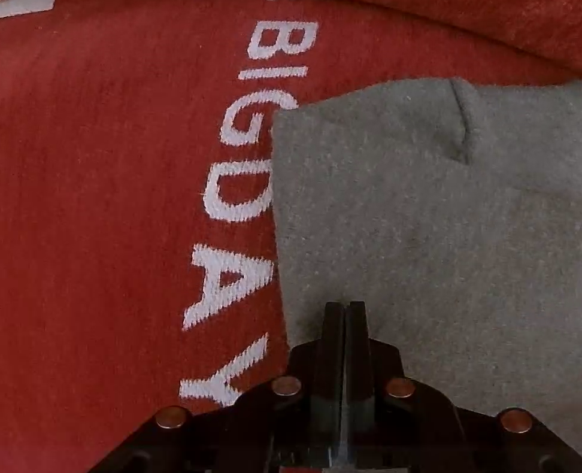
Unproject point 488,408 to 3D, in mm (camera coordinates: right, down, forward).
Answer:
(76, 71, 121)

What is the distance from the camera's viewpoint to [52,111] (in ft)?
0.585

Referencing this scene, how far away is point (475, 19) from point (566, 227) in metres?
0.122

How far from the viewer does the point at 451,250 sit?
0.445 ft

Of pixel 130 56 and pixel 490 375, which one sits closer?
pixel 490 375

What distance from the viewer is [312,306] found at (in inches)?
5.31

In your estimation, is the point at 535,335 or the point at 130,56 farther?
the point at 130,56

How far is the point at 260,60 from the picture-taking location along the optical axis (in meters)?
0.174

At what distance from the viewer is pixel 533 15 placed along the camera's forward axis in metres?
0.136

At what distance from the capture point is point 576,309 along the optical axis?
0.424 ft

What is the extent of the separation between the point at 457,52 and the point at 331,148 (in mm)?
103

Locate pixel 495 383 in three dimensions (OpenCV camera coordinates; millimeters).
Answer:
(80, 61, 124)

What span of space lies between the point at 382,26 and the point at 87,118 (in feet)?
0.560

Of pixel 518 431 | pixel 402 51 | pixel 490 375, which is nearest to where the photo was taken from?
pixel 518 431

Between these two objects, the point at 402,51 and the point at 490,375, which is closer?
the point at 490,375

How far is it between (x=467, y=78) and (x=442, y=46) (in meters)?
0.024

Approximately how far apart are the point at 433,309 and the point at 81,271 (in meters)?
0.153

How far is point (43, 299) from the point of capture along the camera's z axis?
0.496ft

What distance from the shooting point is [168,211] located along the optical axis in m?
0.155

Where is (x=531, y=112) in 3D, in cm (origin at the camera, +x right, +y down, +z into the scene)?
(12.1, -6.3, 15.2)

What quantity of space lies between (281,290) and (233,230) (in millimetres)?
33

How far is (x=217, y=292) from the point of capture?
0.145 metres

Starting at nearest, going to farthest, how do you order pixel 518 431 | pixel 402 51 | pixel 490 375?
pixel 518 431 → pixel 490 375 → pixel 402 51
